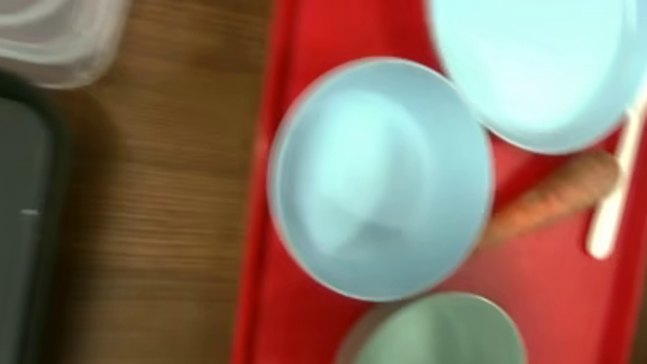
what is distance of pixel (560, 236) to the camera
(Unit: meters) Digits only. 0.373
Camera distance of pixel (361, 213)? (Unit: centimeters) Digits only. 31.8
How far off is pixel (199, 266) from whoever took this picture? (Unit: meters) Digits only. 0.297
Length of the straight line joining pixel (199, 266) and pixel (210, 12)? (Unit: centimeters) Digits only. 12.7
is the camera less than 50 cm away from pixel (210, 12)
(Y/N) Y
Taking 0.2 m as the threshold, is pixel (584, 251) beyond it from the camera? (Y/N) Y
